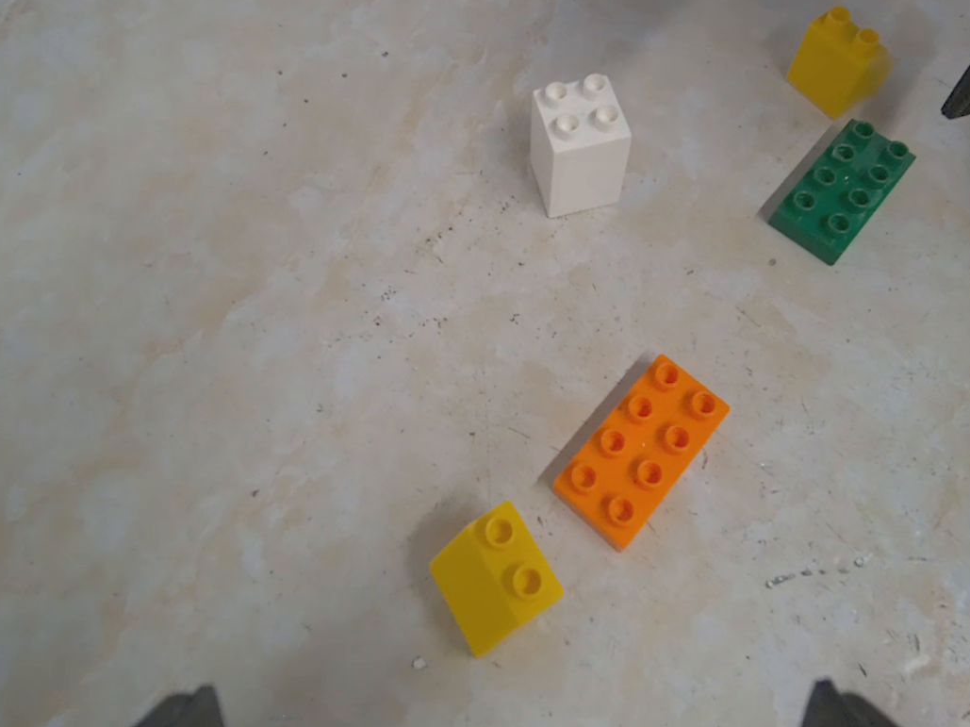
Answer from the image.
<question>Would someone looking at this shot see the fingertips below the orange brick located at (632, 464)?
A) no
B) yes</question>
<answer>B)</answer>
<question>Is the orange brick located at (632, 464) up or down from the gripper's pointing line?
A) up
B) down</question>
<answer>B)</answer>
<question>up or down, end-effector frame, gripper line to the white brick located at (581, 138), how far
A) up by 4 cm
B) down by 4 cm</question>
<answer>A)</answer>
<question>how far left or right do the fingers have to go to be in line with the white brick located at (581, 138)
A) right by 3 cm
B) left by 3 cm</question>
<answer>A)</answer>
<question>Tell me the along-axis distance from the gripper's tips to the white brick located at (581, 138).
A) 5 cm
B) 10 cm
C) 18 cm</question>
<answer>C)</answer>
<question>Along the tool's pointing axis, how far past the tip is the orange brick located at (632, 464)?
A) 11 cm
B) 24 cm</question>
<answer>A)</answer>
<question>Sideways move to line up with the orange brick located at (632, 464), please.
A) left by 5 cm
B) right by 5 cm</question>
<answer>B)</answer>
